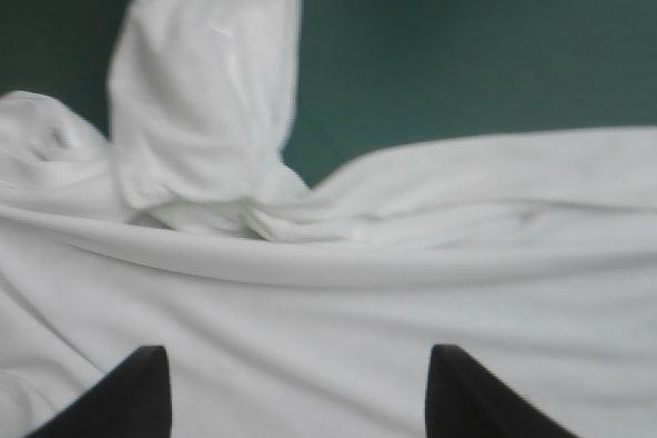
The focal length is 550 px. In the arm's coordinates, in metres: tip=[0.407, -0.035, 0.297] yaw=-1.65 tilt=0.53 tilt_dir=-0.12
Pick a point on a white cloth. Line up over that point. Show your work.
White cloth: at (507, 247)
Spot straight below the gripper: (292, 350)
Gap right in the picture ≈ 0.137 m
Gap up in the picture ≈ 0.060 m
Picture right, in the arm's axes = (cos(yaw), sin(yaw)) = (cos(-1.65), sin(-1.65)) = (-0.079, -0.997)
Picture up, in the arm's axes = (-sin(yaw), cos(yaw)) = (0.997, -0.079)
Move = gap right × picture right + gap up × picture up = 0.137 × (-0.079, -0.997) + 0.060 × (0.997, -0.079) = (0.049, -0.141) m
New position = tip + move = (0.407, -0.035) + (0.049, -0.141) = (0.456, -0.176) m
Length of the move = √(0.049² + (-0.141)²) = 0.149 m
Already lined up (within 0.02 m)? 0.149 ≥ 0.02, so no
